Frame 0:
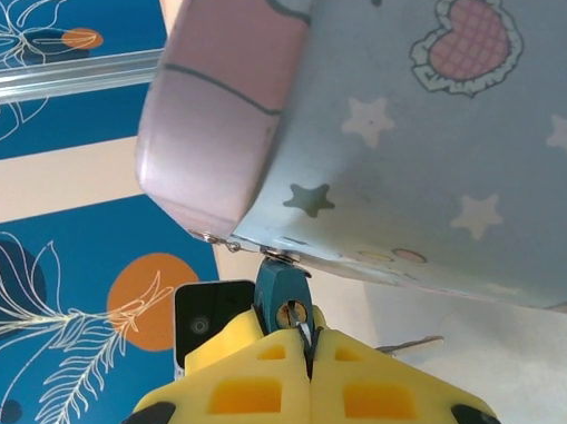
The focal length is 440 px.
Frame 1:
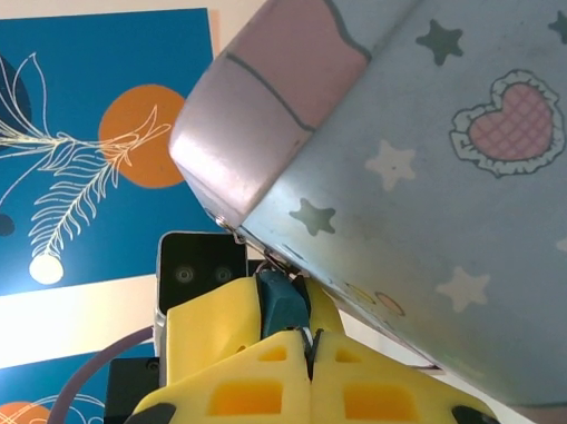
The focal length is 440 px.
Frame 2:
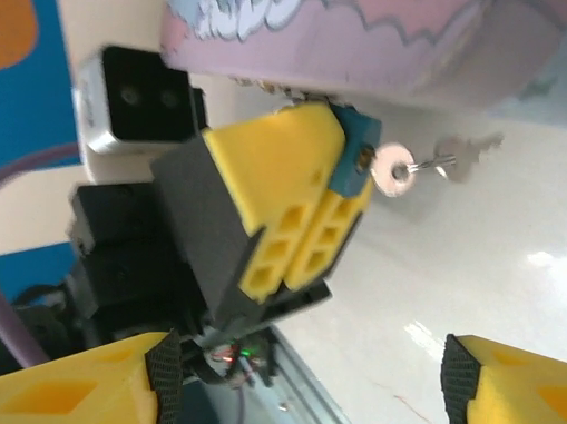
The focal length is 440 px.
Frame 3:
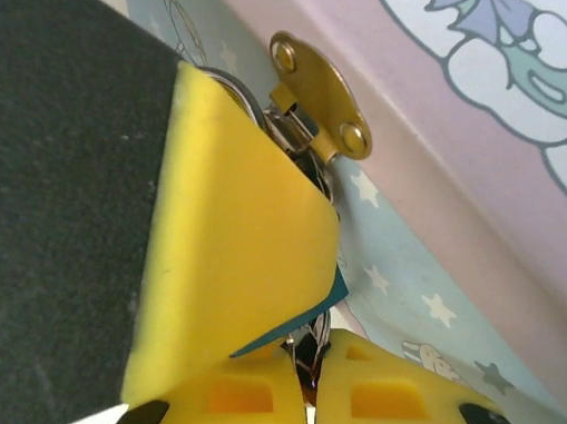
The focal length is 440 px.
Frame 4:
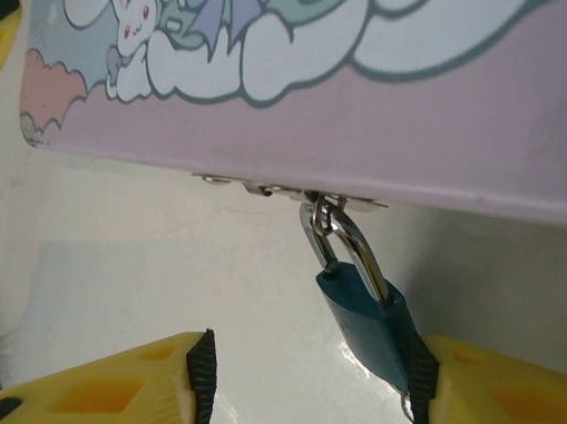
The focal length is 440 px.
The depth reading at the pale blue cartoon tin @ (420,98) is 4cm.
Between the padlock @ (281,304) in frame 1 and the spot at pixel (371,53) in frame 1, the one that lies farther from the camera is the padlock @ (281,304) in frame 1.
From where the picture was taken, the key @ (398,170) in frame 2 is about 12cm away.
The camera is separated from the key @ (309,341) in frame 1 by 9cm.
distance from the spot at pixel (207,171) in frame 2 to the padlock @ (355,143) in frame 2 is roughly 5cm
